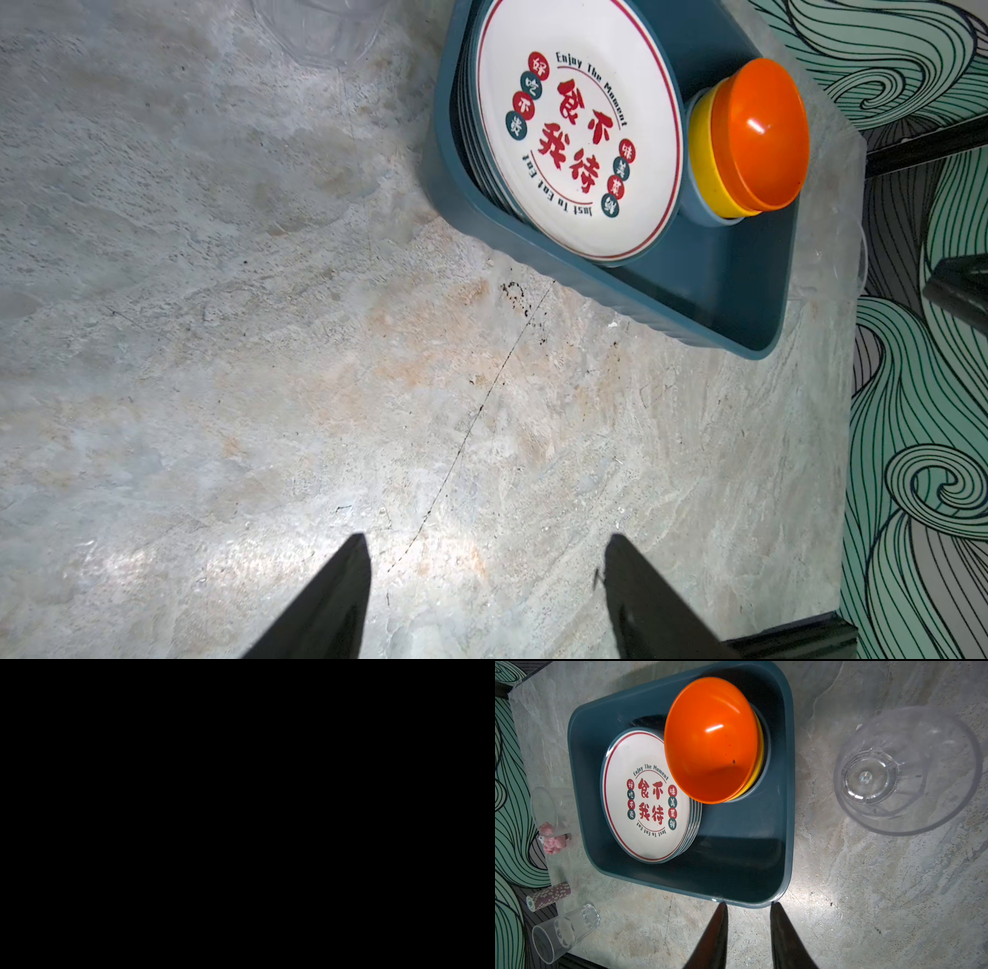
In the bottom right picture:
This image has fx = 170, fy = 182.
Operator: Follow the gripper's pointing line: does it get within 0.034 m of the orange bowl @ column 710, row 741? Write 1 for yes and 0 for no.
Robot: 0
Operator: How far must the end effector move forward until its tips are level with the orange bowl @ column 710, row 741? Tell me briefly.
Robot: Roughly 0.158 m ahead of the tips.
